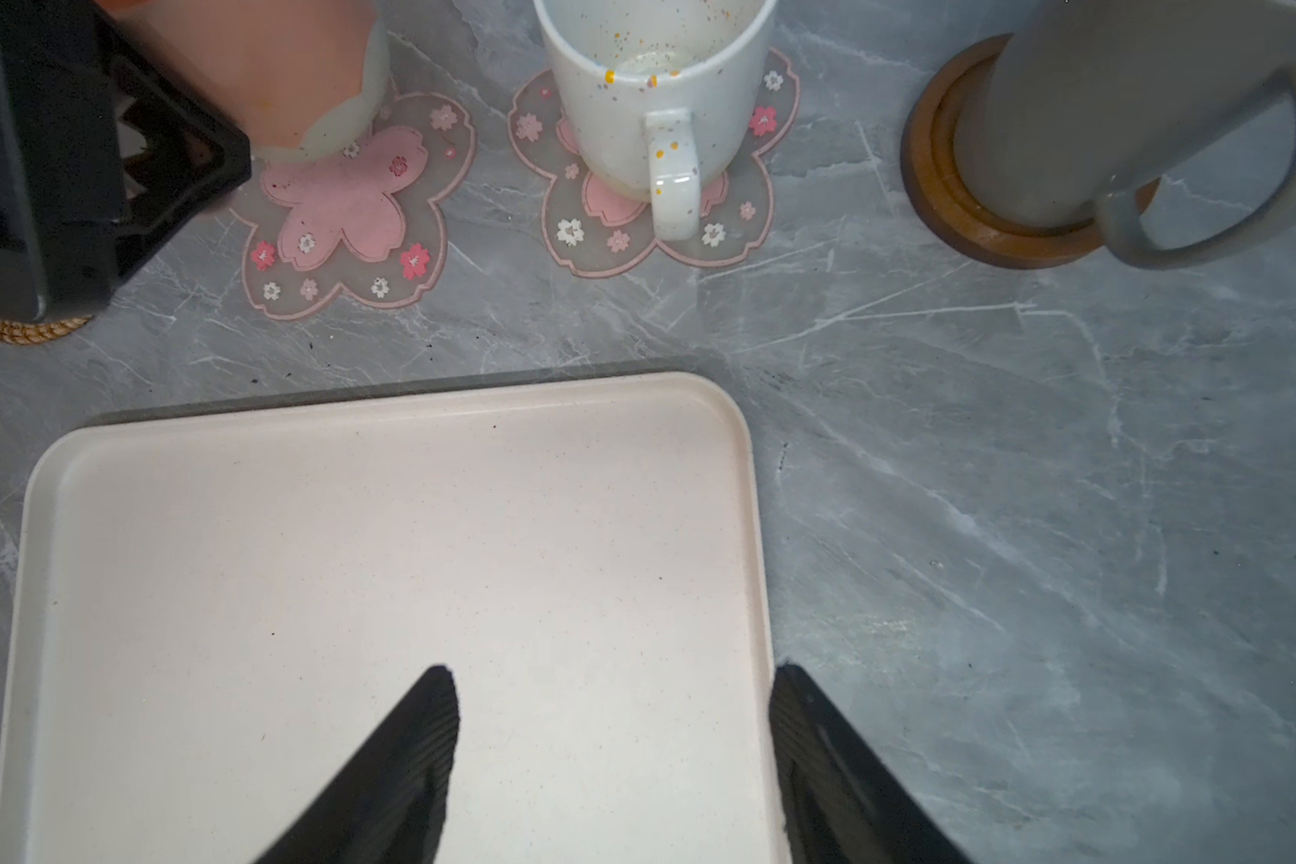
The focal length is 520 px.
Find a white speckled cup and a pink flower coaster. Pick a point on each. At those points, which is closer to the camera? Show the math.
White speckled cup: at (657, 26), depth ≈ 25.4 cm
Pink flower coaster: at (342, 216), depth ≈ 29.0 cm
Compare the depths: 25.4 < 29.0
Closer: white speckled cup
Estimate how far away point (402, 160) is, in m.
0.291
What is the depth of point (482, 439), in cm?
26.1
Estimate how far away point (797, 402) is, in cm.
24.8
